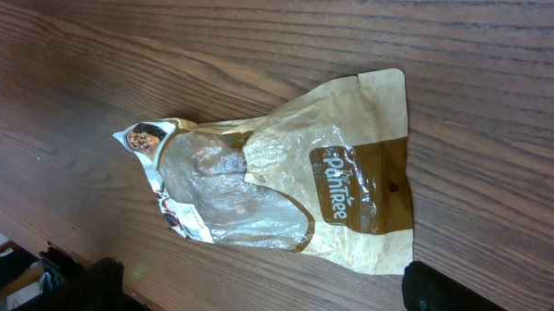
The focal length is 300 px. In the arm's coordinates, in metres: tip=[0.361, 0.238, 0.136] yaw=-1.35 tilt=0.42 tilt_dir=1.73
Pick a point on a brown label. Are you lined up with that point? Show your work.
Brown label: at (359, 171)
Spot straight below the gripper: (345, 152)
Error right in the image ≈ 0.009 m
Error up in the image ≈ -0.013 m
Image right, in the arm's axes = (cos(yaw), sin(yaw)) = (cos(-1.35), sin(-1.35)) = (0.219, -0.976)
Image up, in the arm's axes = (-sin(yaw), cos(yaw)) = (0.976, 0.219)
Move = error right × image right + error up × image up = 0.009 × (0.219, -0.976) + (-0.013) × (0.976, 0.219) = (-0.011, -0.012) m
Target = tip + move = (0.361, 0.238) + (-0.011, -0.012) = (0.350, 0.226) m
Distance to move = √((-0.011)² + (-0.012)²) = 0.016 m
Lined up (within 0.02 m)? 0.016 < 0.02, so yes
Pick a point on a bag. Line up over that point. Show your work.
Bag: at (283, 180)
Spot straight below the gripper: (345, 152)
Error right in the image ≈ -0.040 m
Error up in the image ≈ -0.026 m
Image right, in the arm's axes = (cos(yaw), sin(yaw)) = (cos(-1.35), sin(-1.35)) = (0.219, -0.976)
Image up, in the arm's axes = (-sin(yaw), cos(yaw)) = (0.976, 0.219)
Move = error right × image right + error up × image up = -0.040 × (0.219, -0.976) + (-0.026) × (0.976, 0.219) = (-0.034, 0.033) m
Target = tip + move = (0.361, 0.238) + (-0.034, 0.033) = (0.327, 0.271) m
Distance to move = √((-0.034)² + 0.033²) = 0.047 m
Lined up to begin with (within 0.02 m)? 0.047 ≥ 0.02, so no
